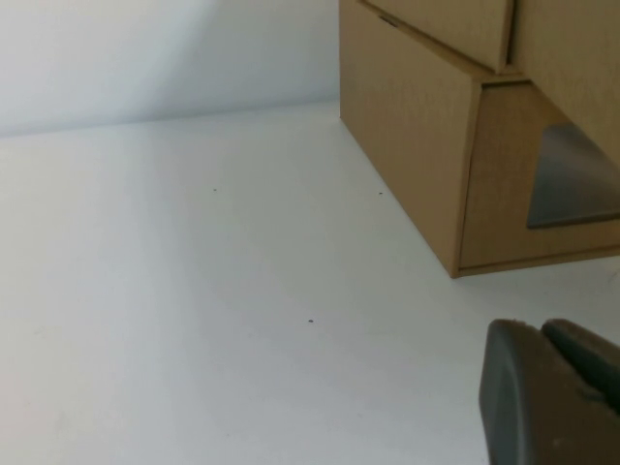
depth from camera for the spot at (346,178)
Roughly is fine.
Around 0.47 meters.
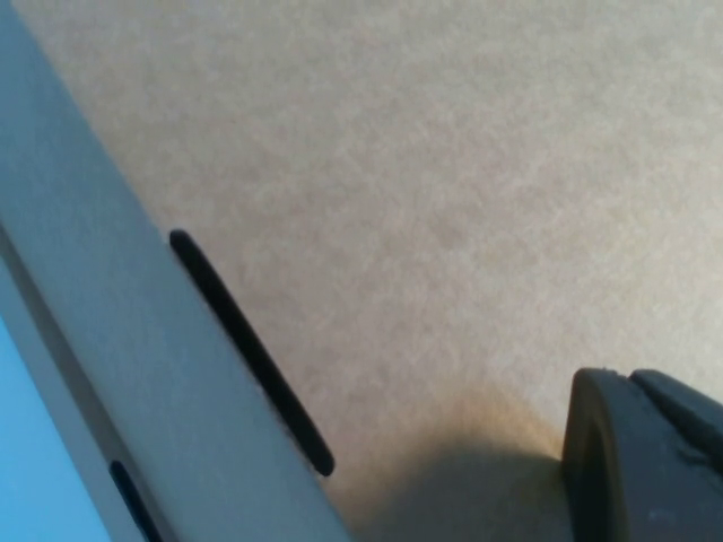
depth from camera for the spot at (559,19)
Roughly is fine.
Around 0.16 meters.
